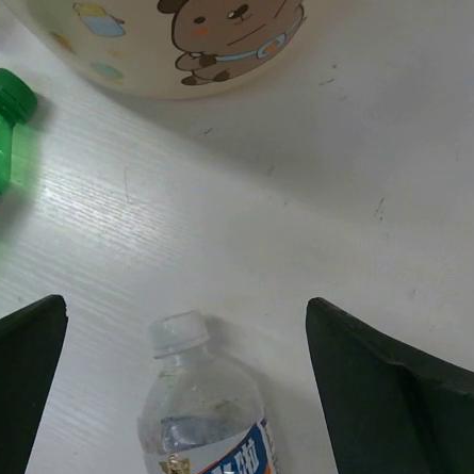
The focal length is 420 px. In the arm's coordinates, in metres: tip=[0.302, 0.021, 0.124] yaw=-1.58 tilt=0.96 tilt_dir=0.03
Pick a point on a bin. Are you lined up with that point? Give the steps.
Bin: at (169, 43)
Where the gripper would land, going straight down: (201, 300)
Error right in the image ≈ -0.009 m
Error up in the image ≈ 0.111 m
Image right, in the arm's axes = (cos(yaw), sin(yaw)) = (cos(-1.58), sin(-1.58)) = (-0.009, -1.000)
Image up, in the arm's axes = (-sin(yaw), cos(yaw)) = (1.000, -0.009)
Move = error right × image right + error up × image up = -0.009 × (-0.009, -1.000) + 0.111 × (1.000, -0.009) = (0.111, 0.008) m
New position = tip + move = (0.302, 0.021) + (0.111, 0.008) = (0.413, 0.029) m
Distance to move = √(0.111² + 0.008²) = 0.111 m
Lined up (within 0.02 m)? 0.111 ≥ 0.02, so no
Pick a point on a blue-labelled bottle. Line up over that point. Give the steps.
Blue-labelled bottle: at (207, 437)
Where the gripper would land, going straight down: (201, 300)
Error right in the image ≈ 0.006 m
Error up in the image ≈ -0.061 m
Image right, in the arm's axes = (cos(yaw), sin(yaw)) = (cos(-1.58), sin(-1.58)) = (-0.009, -1.000)
Image up, in the arm's axes = (-sin(yaw), cos(yaw)) = (1.000, -0.009)
Move = error right × image right + error up × image up = 0.006 × (-0.009, -1.000) + (-0.061) × (1.000, -0.009) = (-0.061, -0.005) m
New position = tip + move = (0.302, 0.021) + (-0.061, -0.005) = (0.241, 0.016) m
Distance to move = √((-0.061)² + (-0.005)²) = 0.061 m
Lined up before the move (within 0.02 m)? 0.061 ≥ 0.02, so no
